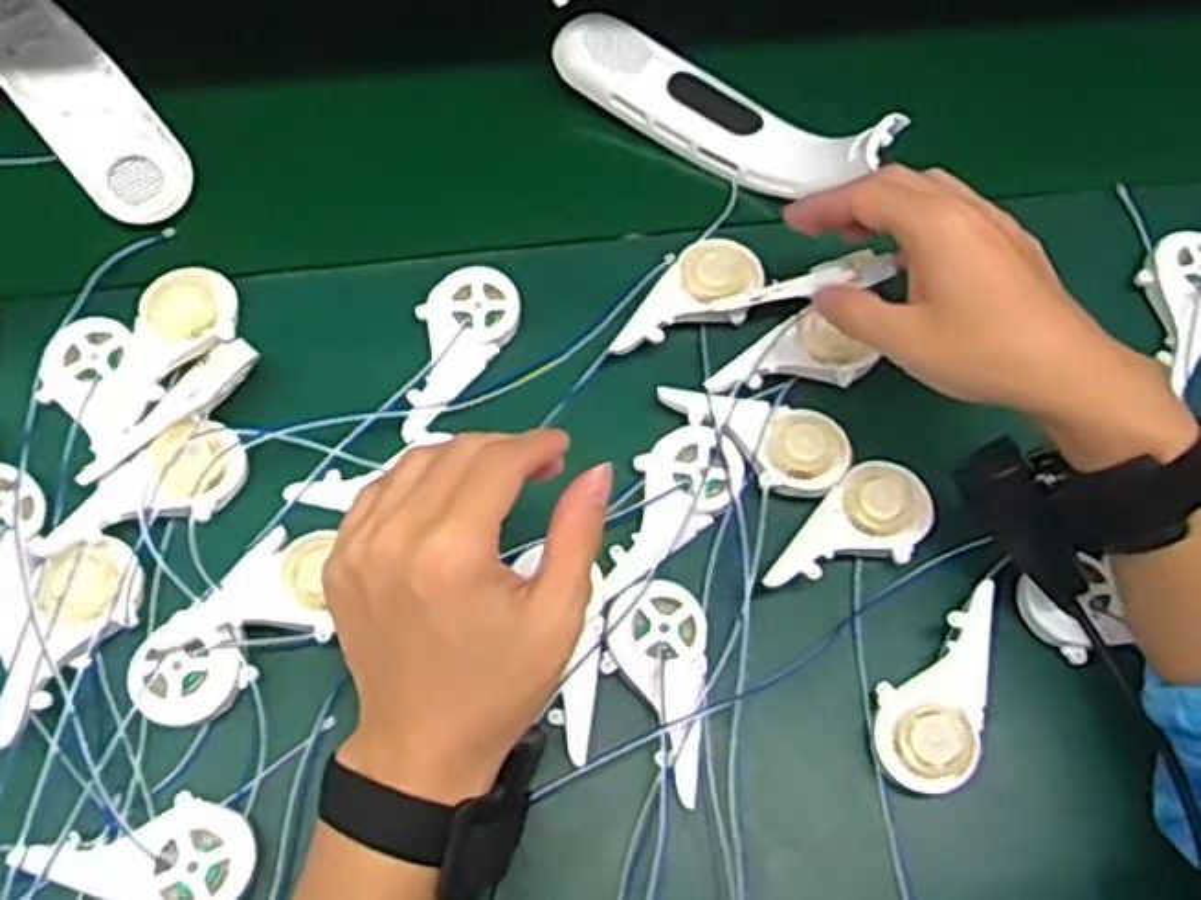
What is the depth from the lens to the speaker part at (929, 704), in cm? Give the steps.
Edges: (979, 582), (960, 787)
True size across the view ≈ 9.0 cm
Size in the image = √((979 − 960)² + (787 − 582)²) = 206 px
Focal length ≈ 1040 px
Distance from the camera = focal length × true size ÷ size in the image = 1040 × 9.0 ÷ 206 = 45.4 cm
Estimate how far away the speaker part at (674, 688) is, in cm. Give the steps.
Edges: (681, 586), (681, 805)
True size across the view ≈ 9.5 cm
Size in the image = 805 − 586 = 219 px
Distance from the camera = focal length × true size ÷ size in the image = 1040 × 9.5 ÷ 219 = 45.1 cm
